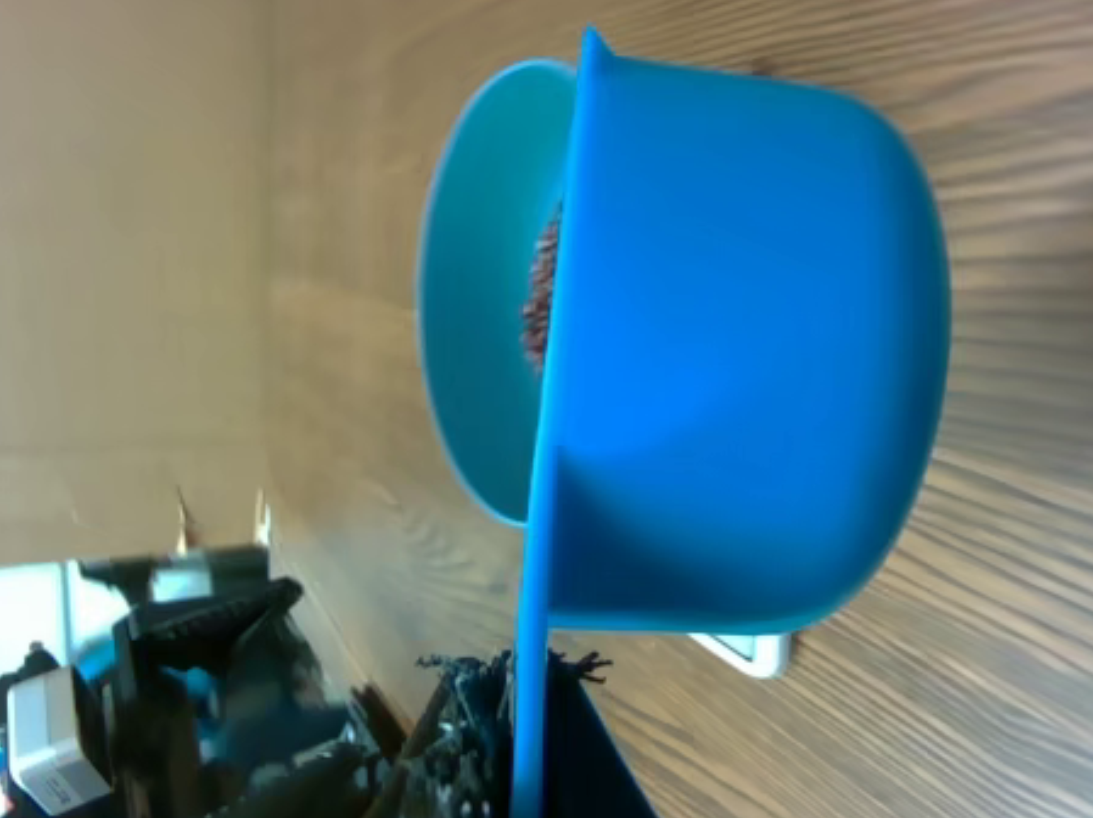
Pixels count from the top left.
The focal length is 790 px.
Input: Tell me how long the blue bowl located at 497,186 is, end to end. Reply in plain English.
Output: The estimated length of the blue bowl located at 497,186 is 16.1 cm.
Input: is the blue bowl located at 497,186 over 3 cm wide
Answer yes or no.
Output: Yes
